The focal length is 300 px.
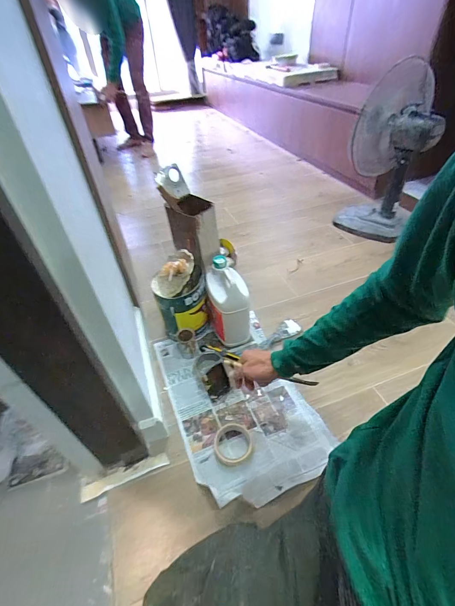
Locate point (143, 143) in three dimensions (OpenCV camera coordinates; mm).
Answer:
(-684, -1307, 2461)

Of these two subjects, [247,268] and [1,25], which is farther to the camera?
[247,268]

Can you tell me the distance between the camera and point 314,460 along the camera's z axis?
69.4cm

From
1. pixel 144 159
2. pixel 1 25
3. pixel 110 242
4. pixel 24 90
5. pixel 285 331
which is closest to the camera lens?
pixel 1 25

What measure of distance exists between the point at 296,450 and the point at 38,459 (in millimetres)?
635

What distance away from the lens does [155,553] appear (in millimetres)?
597

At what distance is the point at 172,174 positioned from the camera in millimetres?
987

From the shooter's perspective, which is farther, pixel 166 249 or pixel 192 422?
pixel 166 249

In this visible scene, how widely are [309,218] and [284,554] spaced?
1.42 metres

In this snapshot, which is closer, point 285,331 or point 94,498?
point 94,498

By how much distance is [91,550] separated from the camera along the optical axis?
2.018 feet

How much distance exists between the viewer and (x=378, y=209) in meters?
1.43

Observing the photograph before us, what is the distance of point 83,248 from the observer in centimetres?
83.3

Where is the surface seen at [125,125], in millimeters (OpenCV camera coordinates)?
(-785, -1373, 2323)

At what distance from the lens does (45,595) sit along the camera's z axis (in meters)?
0.57

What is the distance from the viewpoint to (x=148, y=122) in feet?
7.72

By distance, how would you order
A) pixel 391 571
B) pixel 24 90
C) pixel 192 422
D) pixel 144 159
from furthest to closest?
1. pixel 144 159
2. pixel 192 422
3. pixel 24 90
4. pixel 391 571

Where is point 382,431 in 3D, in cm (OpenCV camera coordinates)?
(18.7, 15.5, 36.2)

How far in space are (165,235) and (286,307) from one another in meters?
0.77

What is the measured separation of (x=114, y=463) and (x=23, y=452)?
0.844 ft

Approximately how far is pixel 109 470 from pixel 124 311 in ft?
1.42

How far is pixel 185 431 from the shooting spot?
766 millimetres

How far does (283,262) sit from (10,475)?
1100mm
